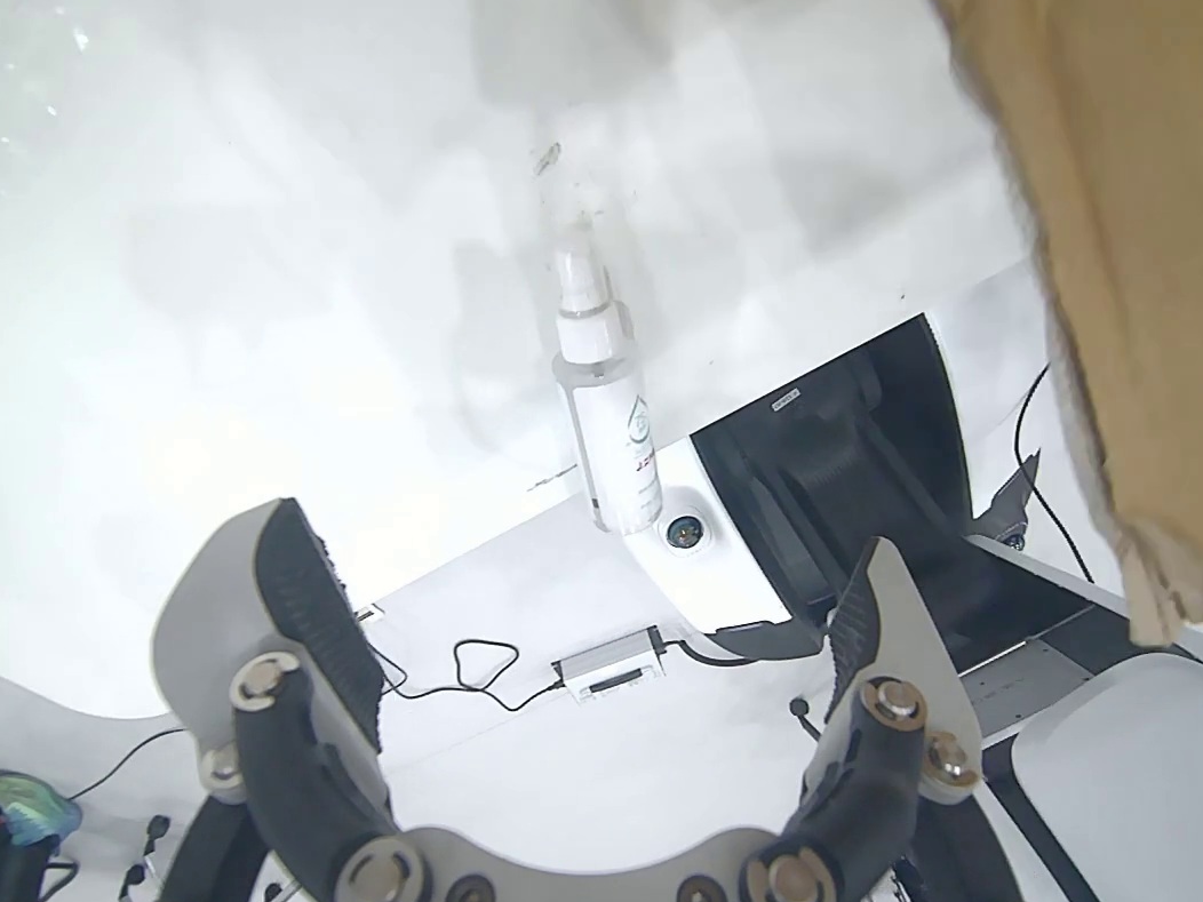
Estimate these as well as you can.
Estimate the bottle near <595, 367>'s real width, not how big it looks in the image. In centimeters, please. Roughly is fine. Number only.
3
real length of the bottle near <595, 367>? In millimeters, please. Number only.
140
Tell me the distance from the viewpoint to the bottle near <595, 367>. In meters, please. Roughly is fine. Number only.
0.23
